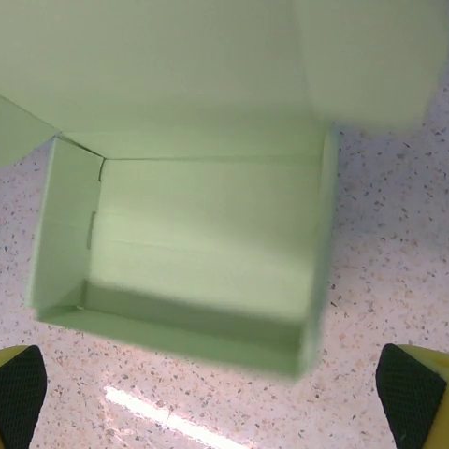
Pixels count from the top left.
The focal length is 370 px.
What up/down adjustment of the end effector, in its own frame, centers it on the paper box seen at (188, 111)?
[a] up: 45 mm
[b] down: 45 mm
[a] up: 45 mm
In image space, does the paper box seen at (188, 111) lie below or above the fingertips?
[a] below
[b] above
[b] above
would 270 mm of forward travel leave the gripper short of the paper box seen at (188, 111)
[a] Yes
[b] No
[b] No
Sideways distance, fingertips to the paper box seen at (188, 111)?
Left: 10 mm
